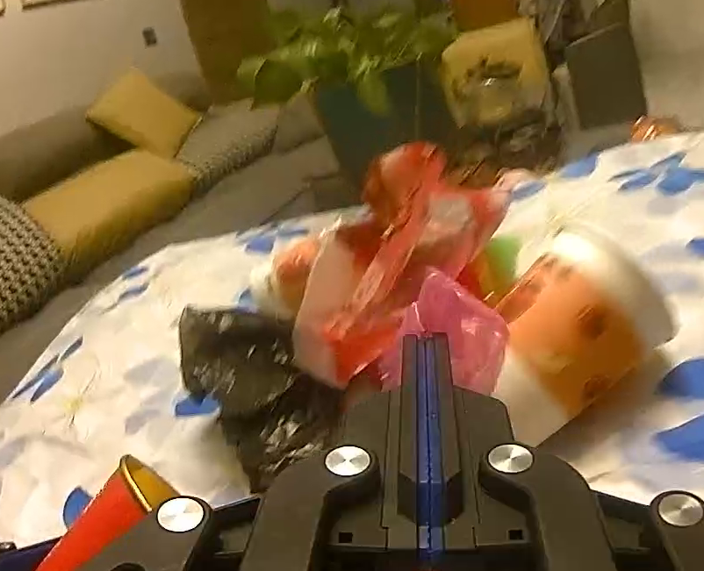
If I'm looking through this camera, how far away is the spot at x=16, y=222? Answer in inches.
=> 51.8 in
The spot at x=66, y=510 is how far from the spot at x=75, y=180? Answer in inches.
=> 62.9 in
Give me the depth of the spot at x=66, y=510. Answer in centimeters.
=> 29.1 cm
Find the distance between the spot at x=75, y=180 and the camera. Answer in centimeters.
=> 162.1 cm
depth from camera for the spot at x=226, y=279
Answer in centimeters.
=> 54.5 cm
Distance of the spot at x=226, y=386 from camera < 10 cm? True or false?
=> false
